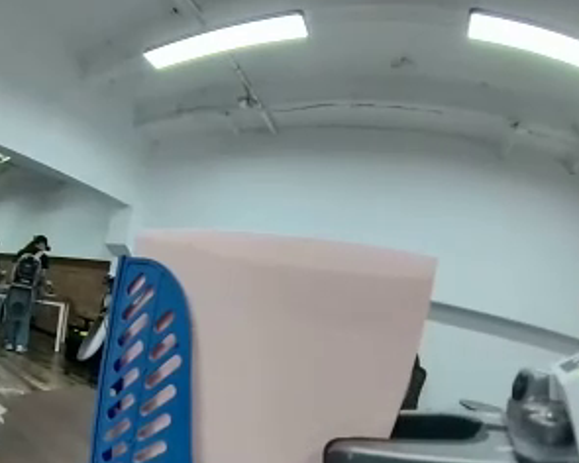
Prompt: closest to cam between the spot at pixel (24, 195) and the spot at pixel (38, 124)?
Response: The spot at pixel (38, 124)

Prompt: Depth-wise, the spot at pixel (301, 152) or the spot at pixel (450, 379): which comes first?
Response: The spot at pixel (450, 379)

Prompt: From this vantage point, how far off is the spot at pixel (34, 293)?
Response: 8.5 feet

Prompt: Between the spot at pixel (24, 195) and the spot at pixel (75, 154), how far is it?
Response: 9.1 feet

